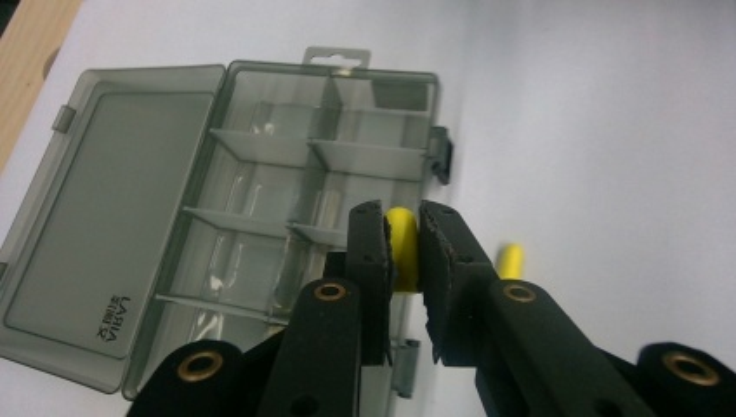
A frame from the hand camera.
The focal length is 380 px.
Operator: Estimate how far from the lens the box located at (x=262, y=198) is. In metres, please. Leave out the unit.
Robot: 0.247
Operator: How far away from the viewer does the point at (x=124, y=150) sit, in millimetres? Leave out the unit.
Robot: 266
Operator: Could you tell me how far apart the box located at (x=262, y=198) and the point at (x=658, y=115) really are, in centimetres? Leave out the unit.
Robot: 25.7
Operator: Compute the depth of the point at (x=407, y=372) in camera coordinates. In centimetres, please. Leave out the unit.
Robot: 17.6
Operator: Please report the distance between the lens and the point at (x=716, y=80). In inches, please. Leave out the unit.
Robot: 9.4
